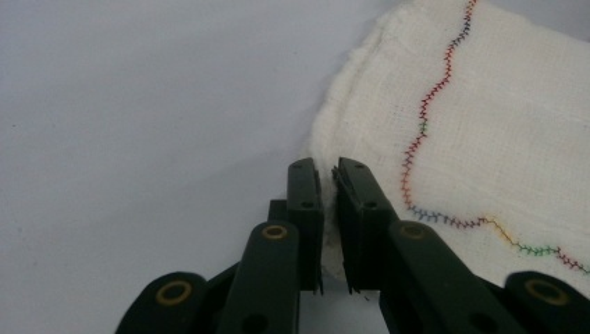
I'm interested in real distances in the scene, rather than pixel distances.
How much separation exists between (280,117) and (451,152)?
68 mm

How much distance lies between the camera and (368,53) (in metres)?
0.13

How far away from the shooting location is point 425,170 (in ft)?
0.34

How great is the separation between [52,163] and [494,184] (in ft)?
0.52

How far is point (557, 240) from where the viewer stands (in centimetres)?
9.7

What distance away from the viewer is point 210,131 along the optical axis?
0.12 metres

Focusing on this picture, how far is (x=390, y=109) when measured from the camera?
11.5cm

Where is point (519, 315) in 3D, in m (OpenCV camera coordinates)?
(0.041, 0.027, 0.055)

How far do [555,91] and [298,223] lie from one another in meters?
0.13

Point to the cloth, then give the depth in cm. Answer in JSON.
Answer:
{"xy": [486, 139], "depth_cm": 11.2}

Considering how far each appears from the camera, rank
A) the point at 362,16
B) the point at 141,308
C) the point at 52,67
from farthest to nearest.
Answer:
1. the point at 362,16
2. the point at 52,67
3. the point at 141,308

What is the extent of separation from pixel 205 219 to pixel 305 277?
5.3cm

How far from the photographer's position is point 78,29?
134mm

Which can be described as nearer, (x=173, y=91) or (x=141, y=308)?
(x=141, y=308)

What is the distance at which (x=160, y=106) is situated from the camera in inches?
4.97

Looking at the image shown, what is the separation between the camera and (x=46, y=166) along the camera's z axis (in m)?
0.11

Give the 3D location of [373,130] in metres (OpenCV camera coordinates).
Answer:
(0.029, -0.014, 0.110)

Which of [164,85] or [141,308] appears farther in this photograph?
[164,85]
